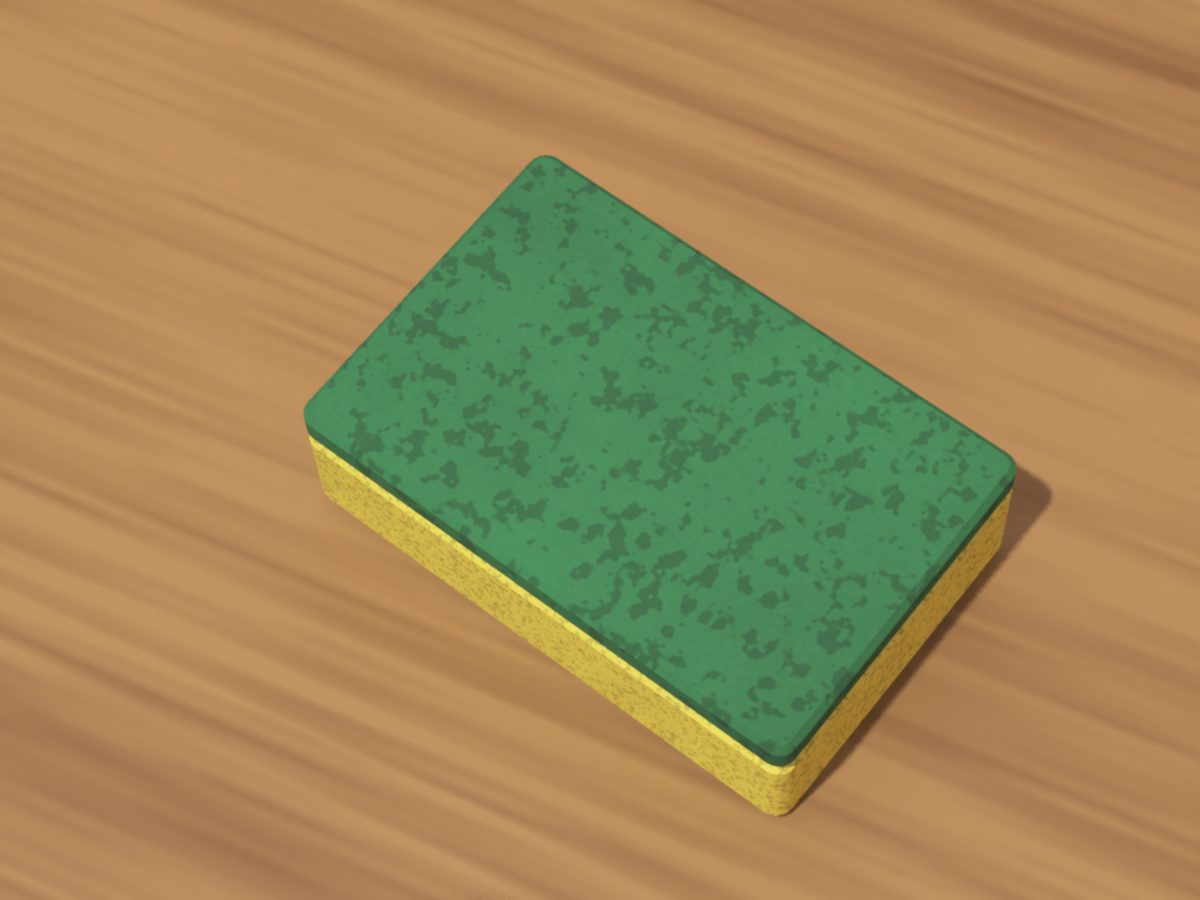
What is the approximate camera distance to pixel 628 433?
1.339 feet

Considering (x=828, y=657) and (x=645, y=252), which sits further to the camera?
(x=645, y=252)

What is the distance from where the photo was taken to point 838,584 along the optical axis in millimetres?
397

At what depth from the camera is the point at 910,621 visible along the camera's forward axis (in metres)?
0.40

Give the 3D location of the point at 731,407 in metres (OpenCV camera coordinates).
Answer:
(0.018, -0.006, 0.410)

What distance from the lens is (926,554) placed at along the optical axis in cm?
39.8

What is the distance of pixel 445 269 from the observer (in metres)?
0.42

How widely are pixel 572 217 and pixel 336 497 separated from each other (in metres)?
0.05

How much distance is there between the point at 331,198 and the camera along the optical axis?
458 millimetres

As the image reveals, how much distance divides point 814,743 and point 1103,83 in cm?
12.9

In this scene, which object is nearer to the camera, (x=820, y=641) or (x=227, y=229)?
(x=820, y=641)

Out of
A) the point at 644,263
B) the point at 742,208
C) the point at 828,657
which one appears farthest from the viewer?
the point at 742,208

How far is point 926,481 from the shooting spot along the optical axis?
0.40 m

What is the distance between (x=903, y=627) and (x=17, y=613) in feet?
0.42

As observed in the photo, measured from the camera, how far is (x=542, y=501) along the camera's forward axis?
0.40m

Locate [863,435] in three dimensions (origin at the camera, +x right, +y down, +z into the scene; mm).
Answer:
(37, -2, 407)

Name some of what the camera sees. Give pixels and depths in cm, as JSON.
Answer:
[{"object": "sponge", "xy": [661, 479], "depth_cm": 40.5}]

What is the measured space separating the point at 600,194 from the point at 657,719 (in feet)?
0.25
